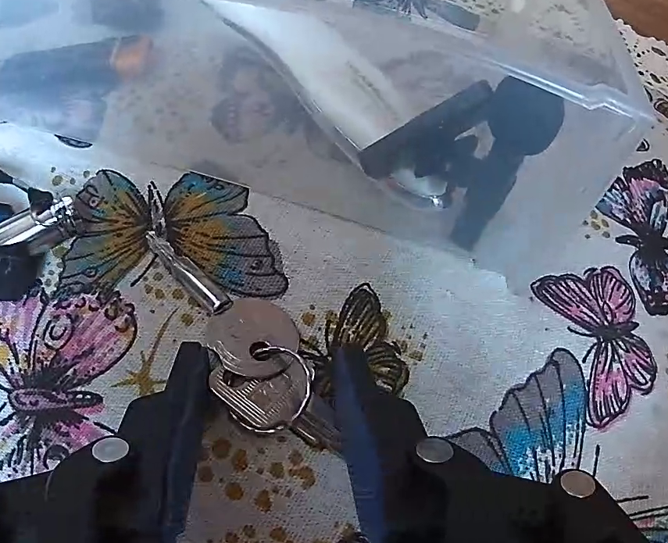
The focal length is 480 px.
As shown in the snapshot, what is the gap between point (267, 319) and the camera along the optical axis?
133 mm

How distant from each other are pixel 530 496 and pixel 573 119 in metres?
0.077

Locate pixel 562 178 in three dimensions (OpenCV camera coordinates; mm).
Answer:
(59, -22, 111)

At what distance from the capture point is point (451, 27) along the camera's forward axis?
0.762 ft

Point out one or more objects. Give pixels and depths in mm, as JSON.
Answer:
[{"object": "black clip", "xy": [482, 148], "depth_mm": 114}]

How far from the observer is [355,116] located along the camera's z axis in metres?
0.119

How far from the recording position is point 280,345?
130 millimetres

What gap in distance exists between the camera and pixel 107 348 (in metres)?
0.123

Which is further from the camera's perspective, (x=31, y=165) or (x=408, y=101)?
(x=31, y=165)

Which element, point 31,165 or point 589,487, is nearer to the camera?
point 589,487

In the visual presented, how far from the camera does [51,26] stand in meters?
0.113

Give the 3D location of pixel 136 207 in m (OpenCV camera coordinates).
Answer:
(-0.064, -0.021, 0.148)

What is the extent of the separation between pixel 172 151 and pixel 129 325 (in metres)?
0.062

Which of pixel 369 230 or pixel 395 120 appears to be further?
pixel 369 230

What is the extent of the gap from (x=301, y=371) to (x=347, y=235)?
4.8cm

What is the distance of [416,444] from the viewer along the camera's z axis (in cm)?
8.4

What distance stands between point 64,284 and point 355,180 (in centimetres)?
9.4

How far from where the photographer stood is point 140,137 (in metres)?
0.151
